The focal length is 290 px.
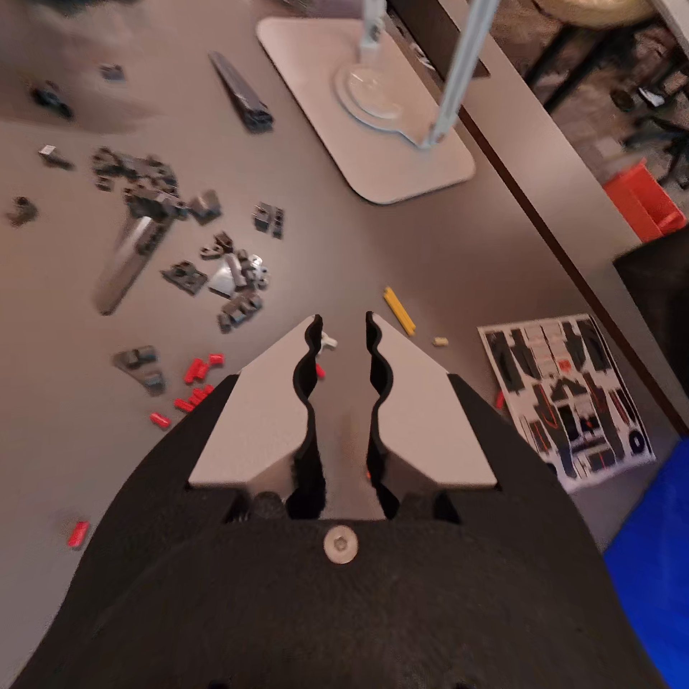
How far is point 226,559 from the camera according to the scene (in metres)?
0.047

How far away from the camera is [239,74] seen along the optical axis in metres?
0.257

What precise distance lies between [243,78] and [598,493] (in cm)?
47.9

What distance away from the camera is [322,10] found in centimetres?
32.6

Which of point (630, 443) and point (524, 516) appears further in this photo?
point (630, 443)

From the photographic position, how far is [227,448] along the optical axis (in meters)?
0.070

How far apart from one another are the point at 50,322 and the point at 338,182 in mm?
234

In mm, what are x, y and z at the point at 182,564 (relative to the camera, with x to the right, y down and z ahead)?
(-26, 36, 47)

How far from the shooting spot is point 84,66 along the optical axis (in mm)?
219

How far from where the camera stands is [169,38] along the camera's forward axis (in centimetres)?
25.1

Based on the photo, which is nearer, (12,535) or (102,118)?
(12,535)

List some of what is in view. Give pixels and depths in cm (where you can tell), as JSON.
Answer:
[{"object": "blue bin", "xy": [652, 559], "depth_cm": 20.8}, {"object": "tiny red peg", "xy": [319, 371]}, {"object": "yellow stick", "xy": [399, 310], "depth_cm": 23.8}, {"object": "sticker sheet", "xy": [566, 402], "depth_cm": 26.7}]

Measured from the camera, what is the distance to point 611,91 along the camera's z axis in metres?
2.428

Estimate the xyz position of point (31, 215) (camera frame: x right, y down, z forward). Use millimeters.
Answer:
(-195, -81, 180)

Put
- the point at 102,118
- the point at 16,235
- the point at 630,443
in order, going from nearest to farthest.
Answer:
the point at 16,235 < the point at 102,118 < the point at 630,443

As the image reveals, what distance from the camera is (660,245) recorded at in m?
0.316

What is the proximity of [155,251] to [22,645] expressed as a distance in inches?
8.29

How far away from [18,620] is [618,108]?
3.898 metres
